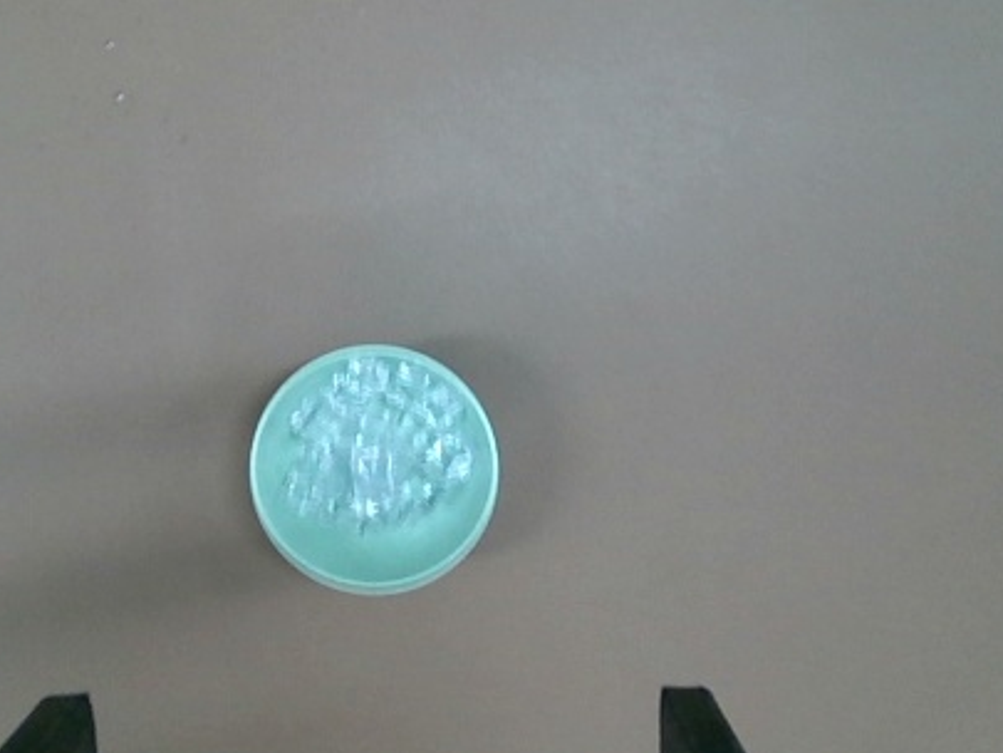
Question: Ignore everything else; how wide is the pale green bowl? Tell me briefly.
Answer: For the pale green bowl, the width is 13.8 centimeters.

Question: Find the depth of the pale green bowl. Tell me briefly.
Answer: Relative to the camera, the pale green bowl sits at a depth of 54.4 centimeters.

